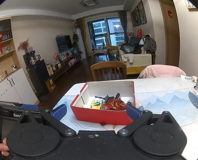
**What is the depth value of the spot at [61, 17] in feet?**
Around 9.7 feet.

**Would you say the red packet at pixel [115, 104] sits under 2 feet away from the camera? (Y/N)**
Y.

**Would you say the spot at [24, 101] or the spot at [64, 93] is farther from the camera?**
The spot at [64, 93].

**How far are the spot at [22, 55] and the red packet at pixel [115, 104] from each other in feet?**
Around 8.5 feet.

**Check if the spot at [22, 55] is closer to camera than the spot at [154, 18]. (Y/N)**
N.

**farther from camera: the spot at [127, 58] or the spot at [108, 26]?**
The spot at [108, 26].

